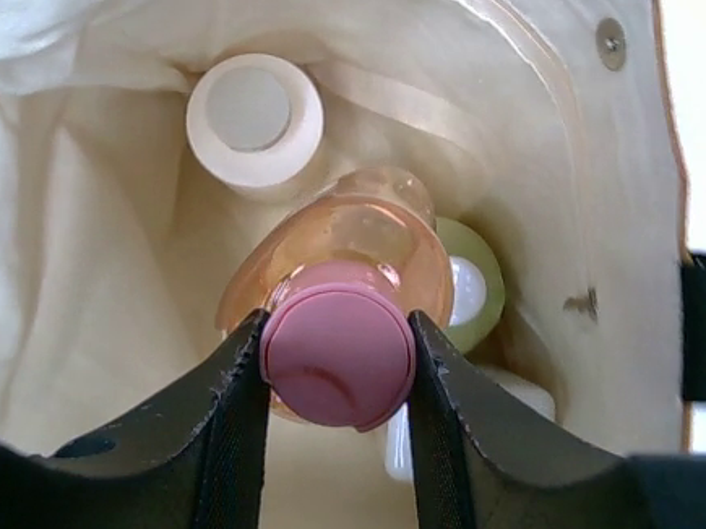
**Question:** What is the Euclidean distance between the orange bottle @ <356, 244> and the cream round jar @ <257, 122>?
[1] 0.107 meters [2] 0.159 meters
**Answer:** 2

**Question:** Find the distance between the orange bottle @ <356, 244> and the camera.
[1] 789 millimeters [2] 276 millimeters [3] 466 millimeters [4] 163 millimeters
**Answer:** 4

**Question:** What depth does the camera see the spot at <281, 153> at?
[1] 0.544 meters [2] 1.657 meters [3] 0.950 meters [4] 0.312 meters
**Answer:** 4

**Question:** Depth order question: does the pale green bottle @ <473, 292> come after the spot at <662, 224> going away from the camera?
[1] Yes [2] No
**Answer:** 1

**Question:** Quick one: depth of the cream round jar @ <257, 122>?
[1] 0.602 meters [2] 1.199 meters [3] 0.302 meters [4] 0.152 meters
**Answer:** 3

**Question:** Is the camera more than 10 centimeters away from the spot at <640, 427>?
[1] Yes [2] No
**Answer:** 1

